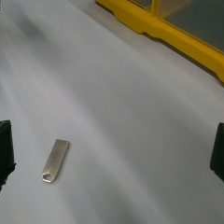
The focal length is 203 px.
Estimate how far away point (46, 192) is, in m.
0.161
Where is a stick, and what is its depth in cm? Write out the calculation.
Location: (55, 160)
Edges: (46, 182), (63, 140)
Span in the image = √((63 - 46)² + (182 - 140)²) = 45 px
True span ≈ 3.8 cm
Depth = focal length × true span / span in the image = 203 × 3.8 / 45 = 17.1 cm
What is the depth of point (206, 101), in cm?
19.0
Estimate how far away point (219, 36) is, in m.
0.183
